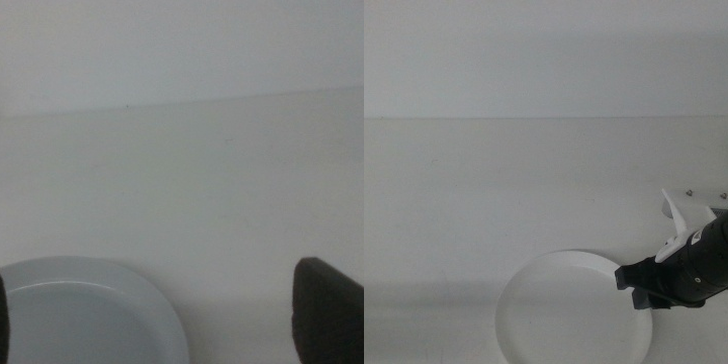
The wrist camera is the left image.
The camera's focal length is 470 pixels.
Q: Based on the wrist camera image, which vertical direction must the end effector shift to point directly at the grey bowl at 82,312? In the picture, down.
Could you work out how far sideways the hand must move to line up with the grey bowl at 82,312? Approximately 4 cm to the left.
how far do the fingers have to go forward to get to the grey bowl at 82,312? 16 cm along the approach axis.
